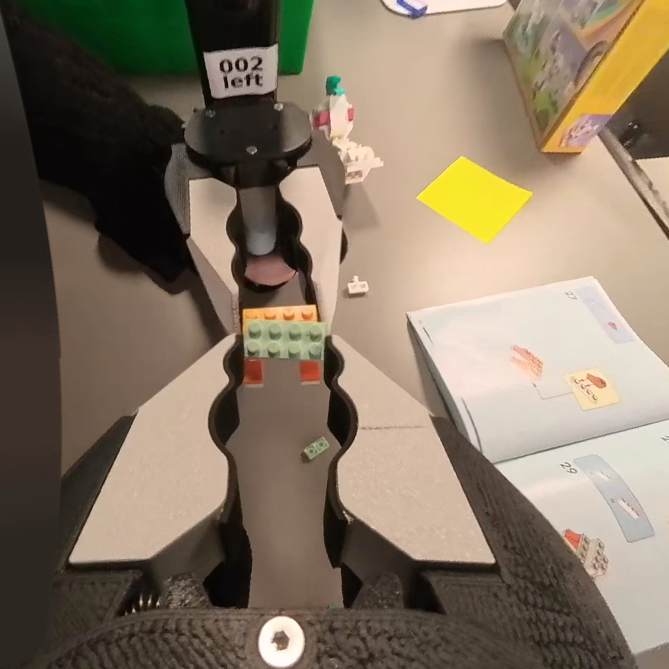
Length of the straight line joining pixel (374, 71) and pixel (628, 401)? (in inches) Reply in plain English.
approx 16.3 inches
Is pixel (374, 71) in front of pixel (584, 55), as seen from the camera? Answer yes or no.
no
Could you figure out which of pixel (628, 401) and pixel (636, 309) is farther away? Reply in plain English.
Looks like pixel (636, 309).
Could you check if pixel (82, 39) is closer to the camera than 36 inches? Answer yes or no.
yes
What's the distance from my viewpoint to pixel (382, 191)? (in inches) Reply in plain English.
Roughly 15.2 inches.
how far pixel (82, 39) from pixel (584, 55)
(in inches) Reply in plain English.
18.1 inches
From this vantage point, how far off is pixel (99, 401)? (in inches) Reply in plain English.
About 9.7 inches from the camera.
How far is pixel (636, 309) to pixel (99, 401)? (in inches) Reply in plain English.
Looks like 17.0 inches.
